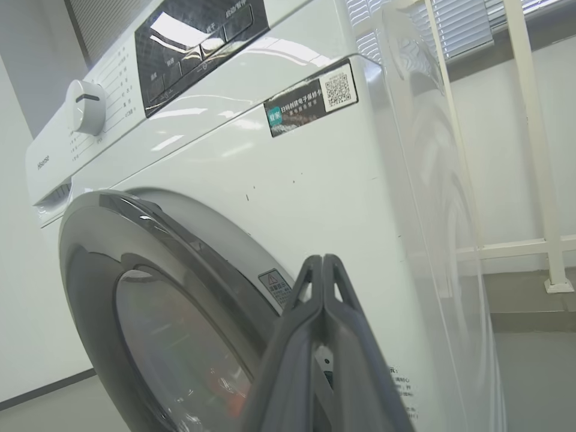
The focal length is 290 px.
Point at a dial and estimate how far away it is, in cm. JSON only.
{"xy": [86, 107], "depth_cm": 28.7}
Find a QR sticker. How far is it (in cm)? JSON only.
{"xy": [310, 99], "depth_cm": 16.9}
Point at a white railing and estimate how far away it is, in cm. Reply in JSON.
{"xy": [535, 150], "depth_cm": 69.5}
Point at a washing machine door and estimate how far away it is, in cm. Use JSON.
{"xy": [104, 240], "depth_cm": 25.2}
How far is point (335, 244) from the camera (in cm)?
18.3
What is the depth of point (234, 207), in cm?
21.8
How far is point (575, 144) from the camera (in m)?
0.696
